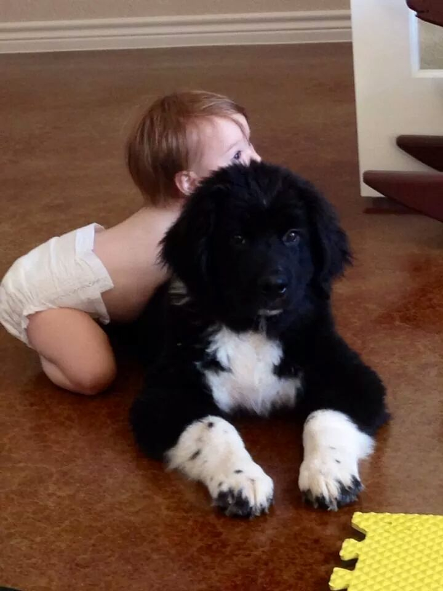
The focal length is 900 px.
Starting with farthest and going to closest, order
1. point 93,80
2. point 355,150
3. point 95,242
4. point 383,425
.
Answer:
point 93,80, point 355,150, point 95,242, point 383,425

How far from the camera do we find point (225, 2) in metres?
5.34

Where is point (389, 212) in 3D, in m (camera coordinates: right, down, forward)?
(0.54, -0.27, 2.89)

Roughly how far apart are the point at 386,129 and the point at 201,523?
66.6 inches

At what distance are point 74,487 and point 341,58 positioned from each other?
3724mm

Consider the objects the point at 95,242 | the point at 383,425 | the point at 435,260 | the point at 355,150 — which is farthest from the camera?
the point at 355,150

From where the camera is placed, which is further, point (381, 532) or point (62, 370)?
point (62, 370)

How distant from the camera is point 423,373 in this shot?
1.98 m

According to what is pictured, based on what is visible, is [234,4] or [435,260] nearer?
[435,260]

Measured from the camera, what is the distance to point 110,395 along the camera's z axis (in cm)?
206

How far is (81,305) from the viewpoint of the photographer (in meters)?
2.10

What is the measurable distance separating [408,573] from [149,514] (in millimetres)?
480

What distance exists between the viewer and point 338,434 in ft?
5.41

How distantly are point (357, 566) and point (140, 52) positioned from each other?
457cm

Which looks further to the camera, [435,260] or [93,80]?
[93,80]

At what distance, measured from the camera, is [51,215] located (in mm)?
3082

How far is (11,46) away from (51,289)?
4.09m

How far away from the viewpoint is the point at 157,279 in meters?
2.10

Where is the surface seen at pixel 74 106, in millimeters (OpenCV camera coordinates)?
(-730, -938, 4480)

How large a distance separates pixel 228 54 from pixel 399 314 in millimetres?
3362

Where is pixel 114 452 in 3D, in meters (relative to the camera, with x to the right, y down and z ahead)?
(-0.22, 0.32, 1.83)

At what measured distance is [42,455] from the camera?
185cm

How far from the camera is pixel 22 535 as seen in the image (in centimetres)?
160
